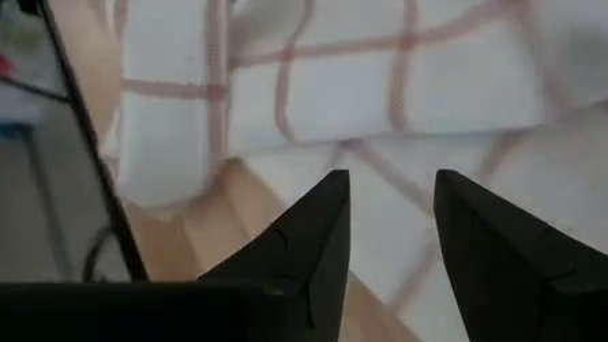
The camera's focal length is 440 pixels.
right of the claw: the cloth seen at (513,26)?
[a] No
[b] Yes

[b] Yes

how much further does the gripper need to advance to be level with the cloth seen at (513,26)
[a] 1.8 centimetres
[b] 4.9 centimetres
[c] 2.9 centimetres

[b] 4.9 centimetres

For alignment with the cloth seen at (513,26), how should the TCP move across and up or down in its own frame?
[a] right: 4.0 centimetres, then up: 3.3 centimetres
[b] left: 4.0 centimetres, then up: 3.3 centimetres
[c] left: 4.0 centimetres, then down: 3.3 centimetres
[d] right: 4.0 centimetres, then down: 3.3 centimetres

[a] right: 4.0 centimetres, then up: 3.3 centimetres

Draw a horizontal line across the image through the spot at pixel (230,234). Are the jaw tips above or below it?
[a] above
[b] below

[a] above

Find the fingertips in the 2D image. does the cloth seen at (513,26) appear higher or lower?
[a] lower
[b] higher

[b] higher

